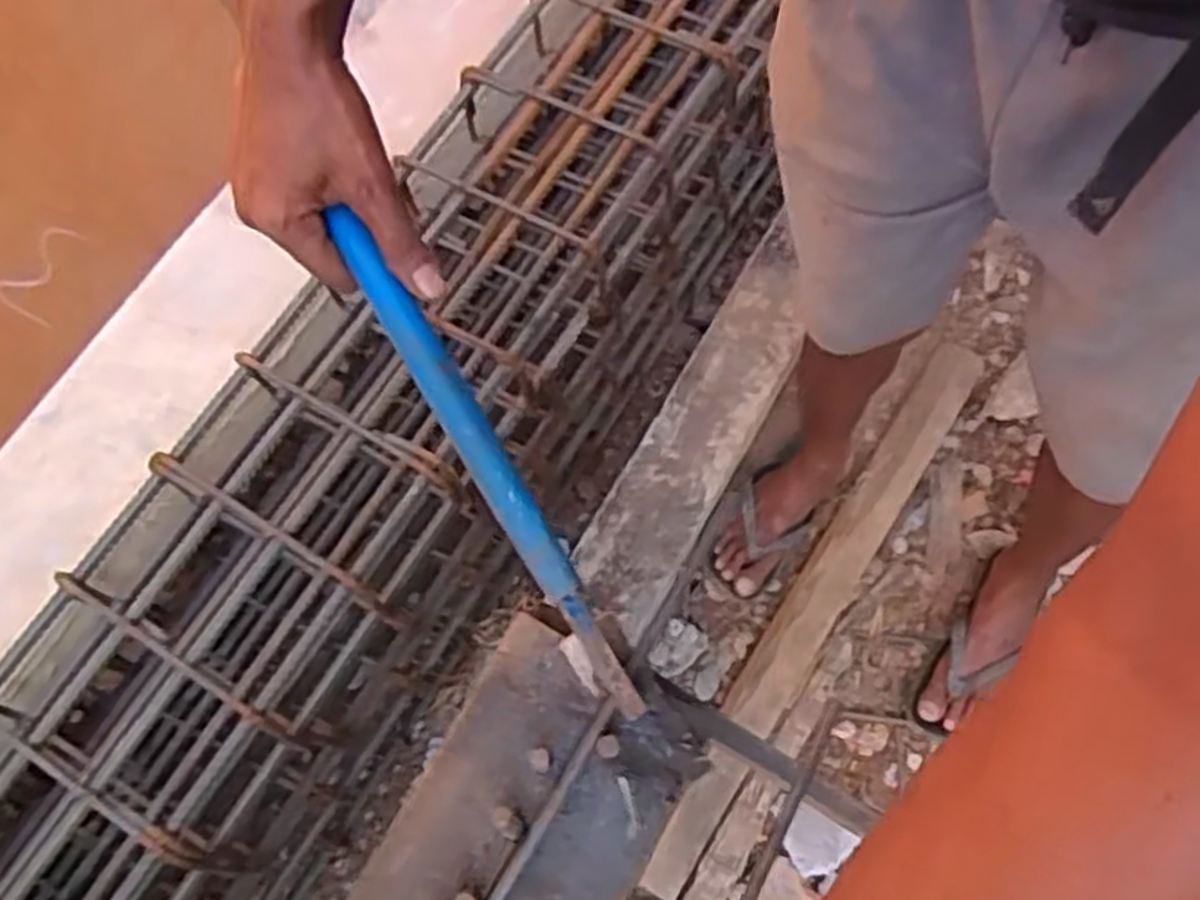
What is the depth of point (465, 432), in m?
0.485
